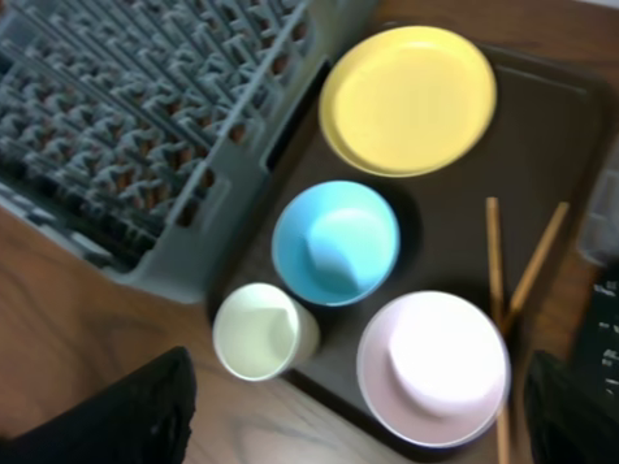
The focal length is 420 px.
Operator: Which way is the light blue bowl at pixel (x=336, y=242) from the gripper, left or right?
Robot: Left.
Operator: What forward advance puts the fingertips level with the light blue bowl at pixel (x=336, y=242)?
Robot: 12.7 inches.
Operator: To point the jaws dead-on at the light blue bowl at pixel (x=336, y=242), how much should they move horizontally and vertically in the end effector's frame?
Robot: Left: 0.8 inches, down: 4.7 inches.
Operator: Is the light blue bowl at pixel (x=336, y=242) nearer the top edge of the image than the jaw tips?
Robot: Yes.
